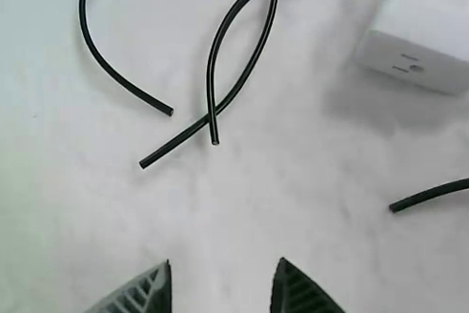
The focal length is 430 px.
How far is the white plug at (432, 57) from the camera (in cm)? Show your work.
Physical size ≈ 3.2 cm
Edges: (422, 86), (450, 7)
Apparent size = √((450 − 422)² + (86 − 7)²) = 84 px
Depth = focal length × physical size ÷ apparent size = 430 × 3.2 ÷ 84 = 16.4 cm
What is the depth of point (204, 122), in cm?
19.9
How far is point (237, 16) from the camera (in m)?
0.215
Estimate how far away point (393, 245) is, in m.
0.175
